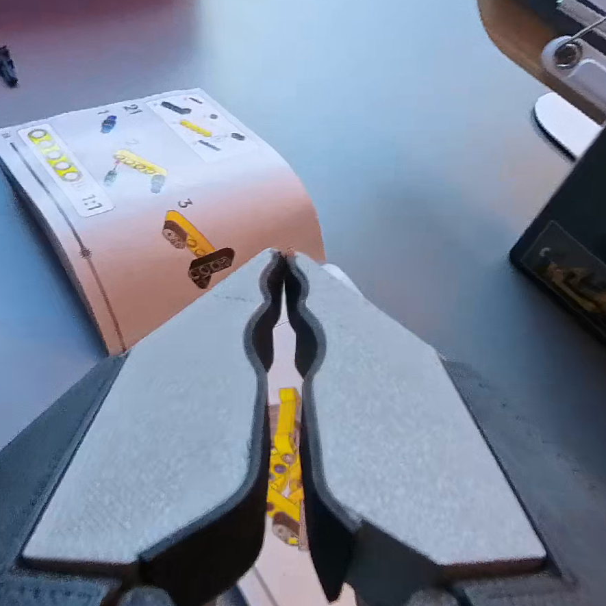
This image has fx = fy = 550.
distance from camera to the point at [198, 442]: 7.9 centimeters.
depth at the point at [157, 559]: 6.3 centimeters.
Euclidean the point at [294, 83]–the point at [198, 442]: 27.9 centimeters.
